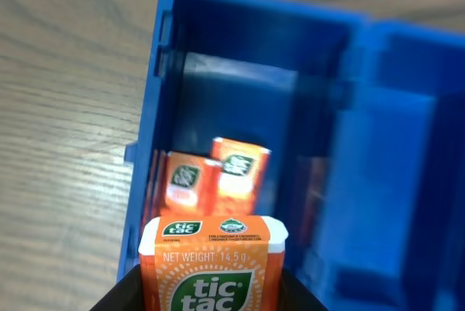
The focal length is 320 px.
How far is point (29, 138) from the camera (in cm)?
22.1
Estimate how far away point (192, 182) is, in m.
0.186
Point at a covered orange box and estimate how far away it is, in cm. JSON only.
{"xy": [243, 157], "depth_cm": 19.0}
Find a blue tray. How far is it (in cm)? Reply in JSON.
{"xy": [385, 96], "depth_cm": 21.9}
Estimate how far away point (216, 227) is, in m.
0.080
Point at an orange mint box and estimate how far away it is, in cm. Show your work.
Location: (210, 255)
Edges: (143, 279), (279, 279)
Span in pixels = 279 - 143 = 136 px
Actual span ~ 3.4 cm
Distance = focal length * actual span / span in pixels = 320 * 3.4 / 136 = 8.0 cm
